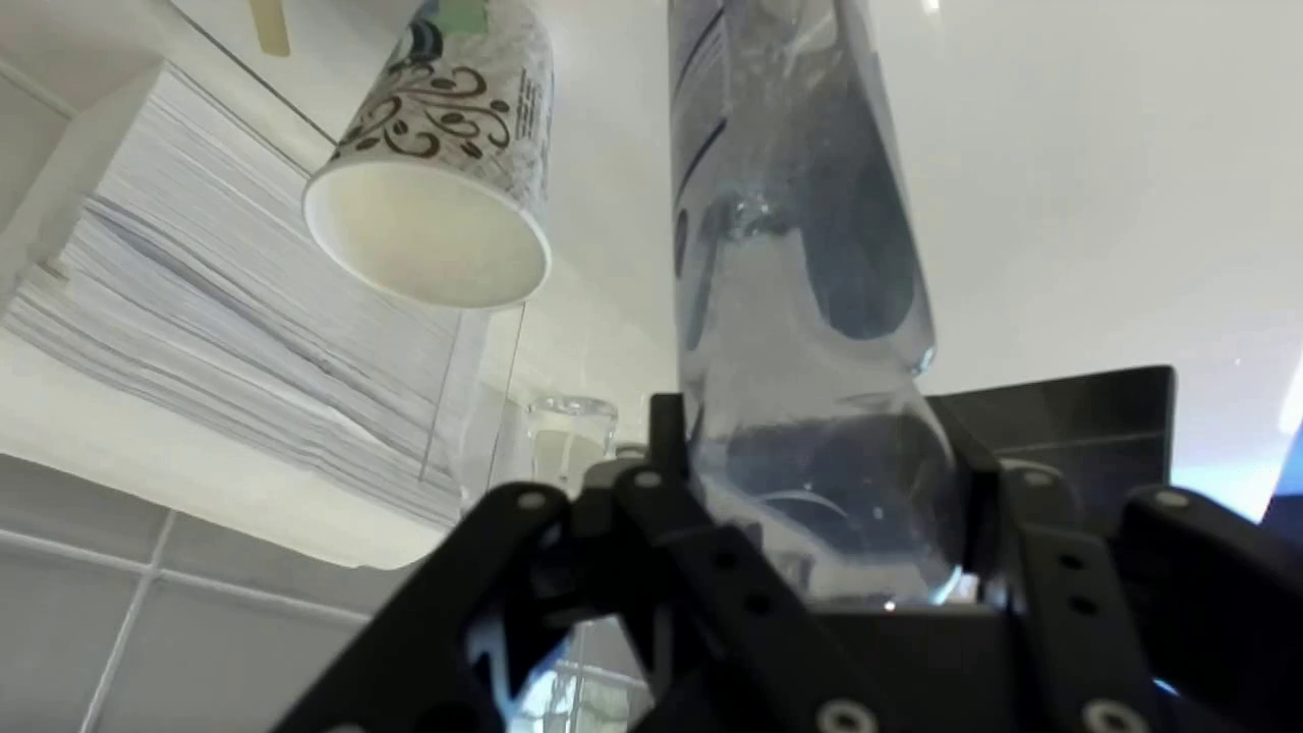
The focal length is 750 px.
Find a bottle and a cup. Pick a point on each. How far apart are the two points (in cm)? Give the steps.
Bottle: at (816, 444), depth ≈ 14.7 cm
Cup: at (428, 191), depth ≈ 25.3 cm
Difference in the image plane ≈ 13.2 cm
Depth difference = 25.3 - 14.7 = 10.6 cm
Straight-line distance = sqrt(difference in the image plane^2 + depth difference^2) = sqrt(13.2^2 + 10.6^2) = 16.9 cm
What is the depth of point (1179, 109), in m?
0.329
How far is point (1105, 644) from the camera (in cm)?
8.0
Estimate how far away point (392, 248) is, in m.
0.282
